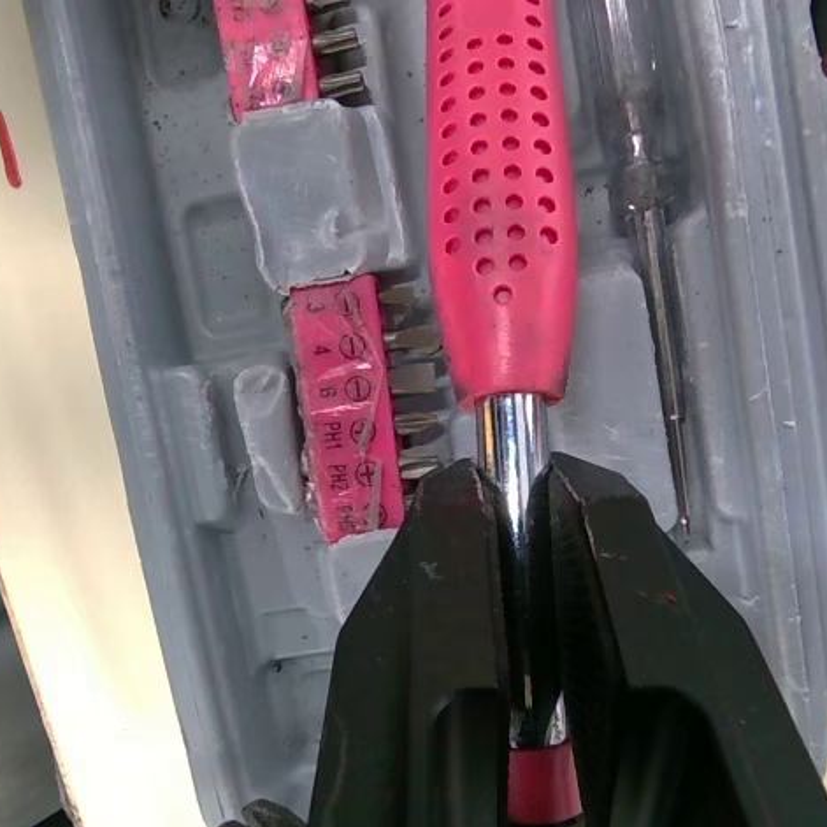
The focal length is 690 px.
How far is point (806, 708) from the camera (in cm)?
11.9
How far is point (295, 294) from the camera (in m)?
0.124
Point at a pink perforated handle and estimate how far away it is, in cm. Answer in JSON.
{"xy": [499, 165], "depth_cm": 9.9}
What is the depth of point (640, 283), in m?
0.115
